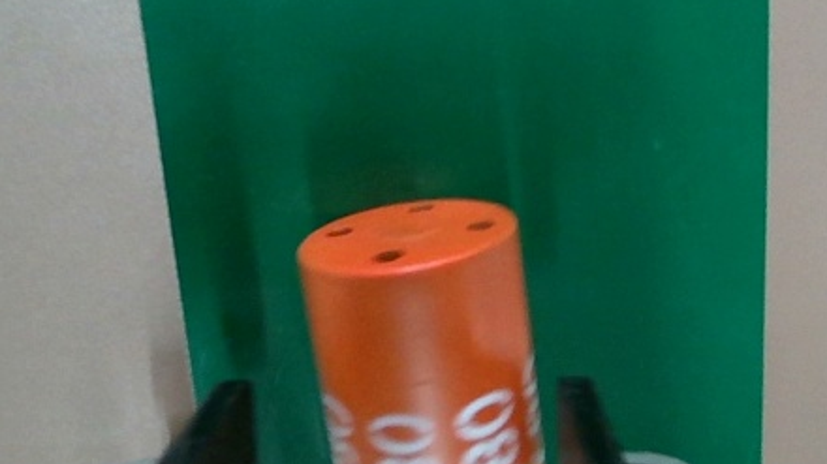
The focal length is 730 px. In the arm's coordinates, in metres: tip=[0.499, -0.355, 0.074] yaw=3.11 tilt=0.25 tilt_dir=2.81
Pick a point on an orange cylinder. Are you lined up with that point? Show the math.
Orange cylinder: at (416, 295)
Spot straight below the gripper: (407, 411)
Gap right in the picture ≈ -0.003 m
Gap up in the picture ≈ 0.041 m
Picture right, in the arm's axes = (cos(yaw), sin(yaw)) = (cos(3.11), sin(3.11)) = (-1.000, 0.032)
Picture up, in the arm's axes = (-sin(yaw), cos(yaw)) = (-0.032, -1.000)
Move = gap right × picture right + gap up × picture up = -0.003 × (-1.000, 0.032) + 0.041 × (-0.032, -1.000) = (0.002, -0.041) m
New position = tip + move = (0.499, -0.355) + (0.002, -0.041) = (0.501, -0.396) m
Distance to move = √(0.002² + (-0.041)²) = 0.041 m
Lined up (within 0.02 m)? 0.041 ≥ 0.02, so no
